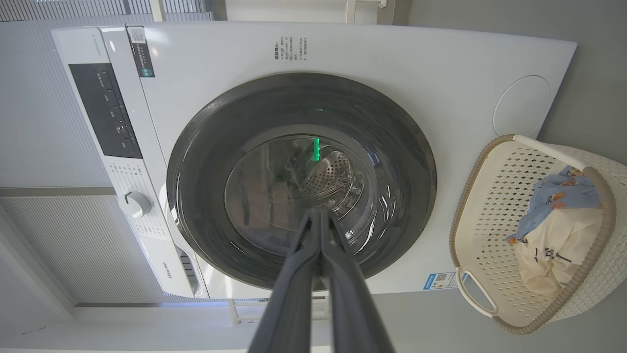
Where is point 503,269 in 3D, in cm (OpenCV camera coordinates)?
(36.6, 17.8, 45.0)

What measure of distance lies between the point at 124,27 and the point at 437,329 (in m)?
1.051

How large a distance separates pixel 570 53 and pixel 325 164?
0.429 meters

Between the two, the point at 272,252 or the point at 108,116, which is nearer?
the point at 108,116

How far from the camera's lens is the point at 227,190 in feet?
1.443

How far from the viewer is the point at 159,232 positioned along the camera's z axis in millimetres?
476

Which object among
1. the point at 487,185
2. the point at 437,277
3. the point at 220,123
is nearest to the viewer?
the point at 220,123

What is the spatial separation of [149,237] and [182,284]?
0.491ft

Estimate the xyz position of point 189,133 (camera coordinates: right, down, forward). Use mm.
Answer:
(-174, -61, 341)

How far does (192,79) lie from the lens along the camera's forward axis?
0.342 metres

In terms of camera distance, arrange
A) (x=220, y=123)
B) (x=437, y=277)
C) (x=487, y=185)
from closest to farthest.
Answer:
(x=220, y=123) → (x=487, y=185) → (x=437, y=277)

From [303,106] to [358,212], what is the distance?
0.860 ft

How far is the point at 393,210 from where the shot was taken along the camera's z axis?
43.6 centimetres

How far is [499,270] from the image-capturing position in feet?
1.473

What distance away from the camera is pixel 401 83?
35.7 centimetres

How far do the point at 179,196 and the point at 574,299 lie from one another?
1.878 ft

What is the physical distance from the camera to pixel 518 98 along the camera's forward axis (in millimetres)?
379

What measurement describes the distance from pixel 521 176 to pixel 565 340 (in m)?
0.287

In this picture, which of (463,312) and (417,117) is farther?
(463,312)

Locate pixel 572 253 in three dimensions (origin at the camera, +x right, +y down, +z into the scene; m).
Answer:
(0.337, 0.099, 0.295)

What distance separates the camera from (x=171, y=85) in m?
0.344

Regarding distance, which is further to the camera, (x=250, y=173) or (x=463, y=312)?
(x=463, y=312)

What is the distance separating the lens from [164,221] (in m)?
0.462
